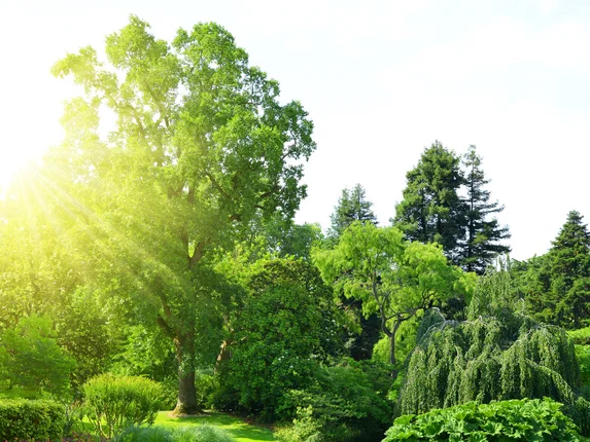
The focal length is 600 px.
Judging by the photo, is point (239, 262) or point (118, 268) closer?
point (118, 268)

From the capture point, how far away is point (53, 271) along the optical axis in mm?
24518

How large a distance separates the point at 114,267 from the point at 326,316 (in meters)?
8.62

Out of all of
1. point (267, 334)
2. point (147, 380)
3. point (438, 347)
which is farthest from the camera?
point (267, 334)

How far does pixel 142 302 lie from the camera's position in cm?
1971

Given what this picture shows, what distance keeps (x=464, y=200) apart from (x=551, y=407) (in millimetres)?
35930

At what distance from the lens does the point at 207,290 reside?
21820 mm

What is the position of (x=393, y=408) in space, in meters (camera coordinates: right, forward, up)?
(3.17, 19.34, -6.03)

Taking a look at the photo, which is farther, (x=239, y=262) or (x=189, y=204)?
(x=239, y=262)

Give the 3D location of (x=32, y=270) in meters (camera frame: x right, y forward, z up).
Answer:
(-10.69, 24.42, -2.03)

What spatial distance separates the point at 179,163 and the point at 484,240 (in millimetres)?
32444

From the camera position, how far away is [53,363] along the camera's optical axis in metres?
15.5

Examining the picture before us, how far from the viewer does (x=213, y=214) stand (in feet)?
68.6

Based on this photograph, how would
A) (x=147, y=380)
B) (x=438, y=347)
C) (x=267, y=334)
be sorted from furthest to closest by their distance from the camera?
(x=267, y=334) → (x=438, y=347) → (x=147, y=380)

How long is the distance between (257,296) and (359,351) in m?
15.5

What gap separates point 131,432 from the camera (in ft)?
44.0

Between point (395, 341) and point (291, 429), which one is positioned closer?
point (291, 429)

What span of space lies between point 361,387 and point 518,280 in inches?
1444

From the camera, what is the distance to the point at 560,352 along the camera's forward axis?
17.3 m

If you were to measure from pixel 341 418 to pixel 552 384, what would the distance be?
6.56m

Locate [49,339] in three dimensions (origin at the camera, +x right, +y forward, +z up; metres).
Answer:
(-6.34, 15.51, -3.07)

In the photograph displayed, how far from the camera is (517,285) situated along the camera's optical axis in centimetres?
5140

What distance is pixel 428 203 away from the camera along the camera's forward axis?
154 feet
